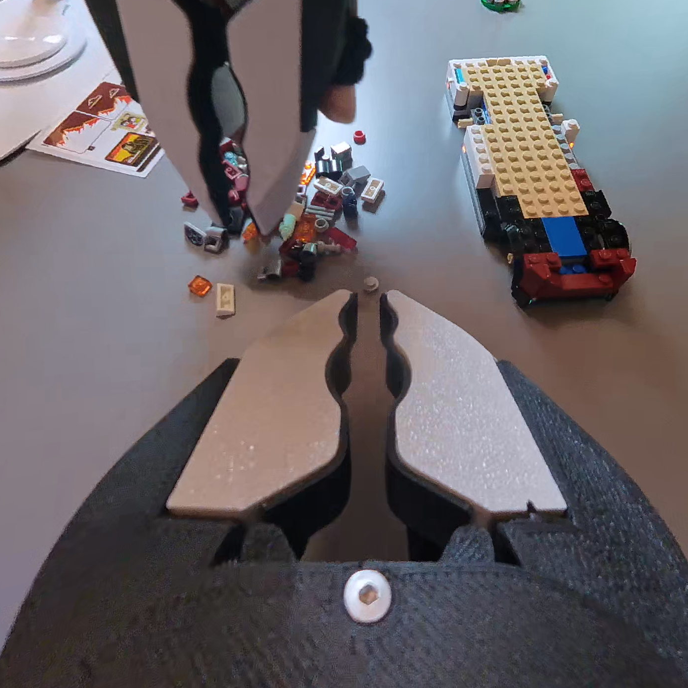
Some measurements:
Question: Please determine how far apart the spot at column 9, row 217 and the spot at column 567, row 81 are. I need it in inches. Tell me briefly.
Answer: Straight-line distance, the spot at column 9, row 217 to the spot at column 567, row 81: 14.4in.

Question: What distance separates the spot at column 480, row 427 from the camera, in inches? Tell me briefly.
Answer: From where the picture was taken, the spot at column 480, row 427 is about 3.1in away.

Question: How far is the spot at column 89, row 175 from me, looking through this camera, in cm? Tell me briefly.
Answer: Seen from the camera, the spot at column 89, row 175 lies at a depth of 24.9cm.

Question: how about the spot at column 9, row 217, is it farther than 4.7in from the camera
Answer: Yes

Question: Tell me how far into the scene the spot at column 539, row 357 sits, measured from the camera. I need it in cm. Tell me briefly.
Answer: From the viewpoint of this photo, the spot at column 539, row 357 is 17.8cm away.

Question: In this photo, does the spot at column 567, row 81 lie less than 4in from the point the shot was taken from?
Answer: No

